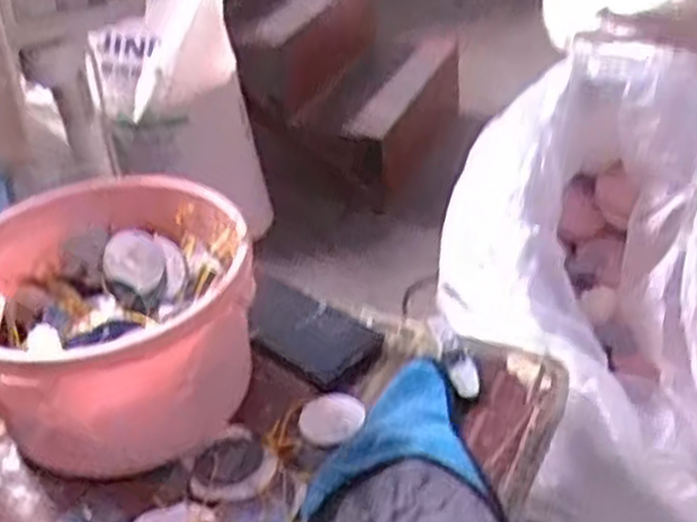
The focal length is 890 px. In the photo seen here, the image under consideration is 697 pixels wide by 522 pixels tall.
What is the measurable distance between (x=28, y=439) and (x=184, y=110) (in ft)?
4.303

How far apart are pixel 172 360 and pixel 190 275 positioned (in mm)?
117

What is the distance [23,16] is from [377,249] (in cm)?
100.7

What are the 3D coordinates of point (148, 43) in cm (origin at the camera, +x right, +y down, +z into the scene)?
(-40.7, -44.3, 180.1)

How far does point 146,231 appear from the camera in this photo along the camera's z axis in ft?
2.337

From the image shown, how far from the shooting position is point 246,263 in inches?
24.26

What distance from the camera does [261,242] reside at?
7.190ft

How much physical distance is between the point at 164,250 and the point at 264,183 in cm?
139.8

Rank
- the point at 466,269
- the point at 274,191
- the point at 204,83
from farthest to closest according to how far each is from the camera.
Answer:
the point at 274,191 > the point at 204,83 > the point at 466,269

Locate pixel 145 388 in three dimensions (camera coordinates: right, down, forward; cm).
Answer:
(-13.8, 8.7, 60.2)

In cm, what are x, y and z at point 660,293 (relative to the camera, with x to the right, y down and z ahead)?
(27.3, 2.8, 78.3)

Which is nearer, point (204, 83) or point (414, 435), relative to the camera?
point (414, 435)

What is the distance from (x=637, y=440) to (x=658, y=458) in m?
0.021

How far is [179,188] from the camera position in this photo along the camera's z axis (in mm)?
707

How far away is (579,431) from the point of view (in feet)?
2.356

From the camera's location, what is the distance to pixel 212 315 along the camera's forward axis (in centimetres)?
59.8

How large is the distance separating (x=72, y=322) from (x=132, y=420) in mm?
87

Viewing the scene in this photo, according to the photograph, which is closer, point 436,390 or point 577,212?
point 436,390

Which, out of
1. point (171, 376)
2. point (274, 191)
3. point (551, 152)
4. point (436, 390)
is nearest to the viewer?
point (171, 376)

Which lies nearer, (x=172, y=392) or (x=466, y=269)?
(x=172, y=392)

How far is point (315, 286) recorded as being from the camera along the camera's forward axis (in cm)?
186.7

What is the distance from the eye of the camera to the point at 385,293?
1866 millimetres

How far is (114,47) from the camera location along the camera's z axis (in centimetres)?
179.1
